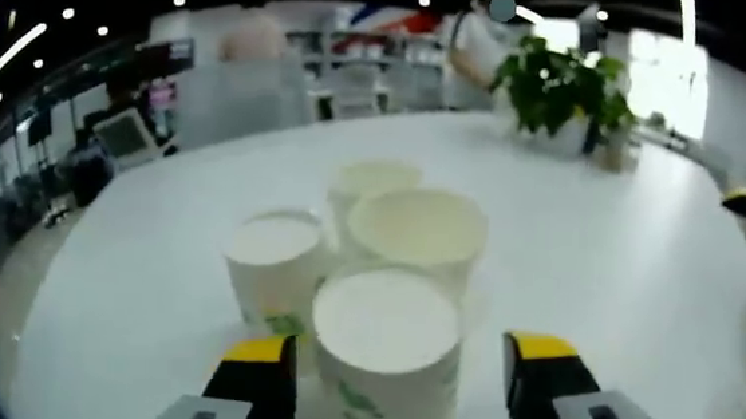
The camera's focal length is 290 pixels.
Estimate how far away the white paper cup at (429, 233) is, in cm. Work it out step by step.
True size ≈ 7.1 cm
Opposite edges: (358, 203), (479, 255)
Size in pixels = sqrt((479 - 358)^2 + (255 - 203)^2) = 132 px
Distance from the camera = focal length * true size / size in pixels = 290 * 7.1 / 132 = 15.6 cm
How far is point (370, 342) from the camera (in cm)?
8.3
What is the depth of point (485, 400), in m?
0.13
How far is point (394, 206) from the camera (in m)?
0.17
